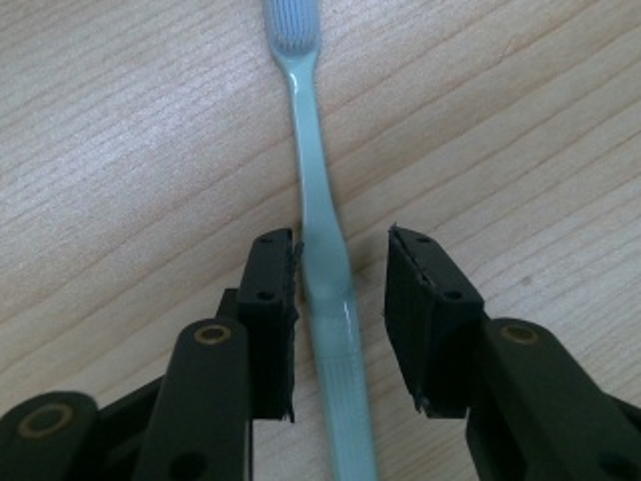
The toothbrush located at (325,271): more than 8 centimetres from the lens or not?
Yes

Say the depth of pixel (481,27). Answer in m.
Approximately 0.108 metres.

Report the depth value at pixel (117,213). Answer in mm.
Approximately 108 millimetres.

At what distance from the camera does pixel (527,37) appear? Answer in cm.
Somewhere near 11.0 centimetres.

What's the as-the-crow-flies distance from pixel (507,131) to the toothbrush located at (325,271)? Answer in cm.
6.1 centimetres

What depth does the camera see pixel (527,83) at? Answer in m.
I'd say 0.112 metres.

